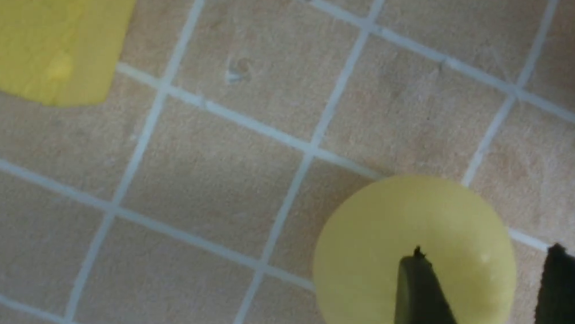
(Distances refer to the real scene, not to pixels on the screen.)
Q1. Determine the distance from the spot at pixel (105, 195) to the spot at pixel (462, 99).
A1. about 0.113m

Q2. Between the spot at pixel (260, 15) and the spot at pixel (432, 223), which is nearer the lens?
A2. the spot at pixel (432, 223)

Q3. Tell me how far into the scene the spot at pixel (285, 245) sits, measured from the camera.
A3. about 0.163m

